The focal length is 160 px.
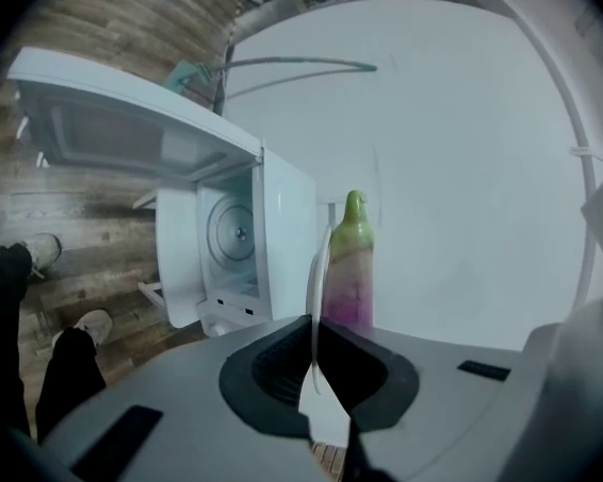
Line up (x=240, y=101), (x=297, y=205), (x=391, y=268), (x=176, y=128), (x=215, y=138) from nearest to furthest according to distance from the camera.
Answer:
(x=176, y=128) < (x=215, y=138) < (x=297, y=205) < (x=391, y=268) < (x=240, y=101)

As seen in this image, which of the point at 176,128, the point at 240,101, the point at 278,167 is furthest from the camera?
the point at 240,101

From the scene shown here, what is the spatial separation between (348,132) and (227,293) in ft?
2.168

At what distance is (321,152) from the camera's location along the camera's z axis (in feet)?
1.855

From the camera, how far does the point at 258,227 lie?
293 millimetres

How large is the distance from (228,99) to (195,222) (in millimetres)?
881

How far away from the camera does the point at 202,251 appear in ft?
1.294

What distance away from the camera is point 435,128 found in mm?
388

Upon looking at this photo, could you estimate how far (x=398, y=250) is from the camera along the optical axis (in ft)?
1.632

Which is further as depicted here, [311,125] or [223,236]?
[311,125]

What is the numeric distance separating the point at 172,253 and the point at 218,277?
0.450ft

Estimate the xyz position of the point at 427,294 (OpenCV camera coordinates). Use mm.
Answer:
(449, 194, 466)

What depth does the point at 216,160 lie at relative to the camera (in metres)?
0.262

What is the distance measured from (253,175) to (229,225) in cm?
22.3

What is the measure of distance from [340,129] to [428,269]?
60.9 centimetres

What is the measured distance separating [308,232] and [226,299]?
11.14 inches

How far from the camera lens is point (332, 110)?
52.4 centimetres

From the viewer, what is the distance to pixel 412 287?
488 mm

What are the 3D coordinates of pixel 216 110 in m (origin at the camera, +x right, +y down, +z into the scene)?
(-0.535, -0.806, 0.769)

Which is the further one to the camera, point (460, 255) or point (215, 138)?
point (460, 255)

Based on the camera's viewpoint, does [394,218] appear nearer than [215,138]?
No

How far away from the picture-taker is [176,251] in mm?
346

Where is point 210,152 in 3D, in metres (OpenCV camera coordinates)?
(-0.153, -0.146, 0.229)
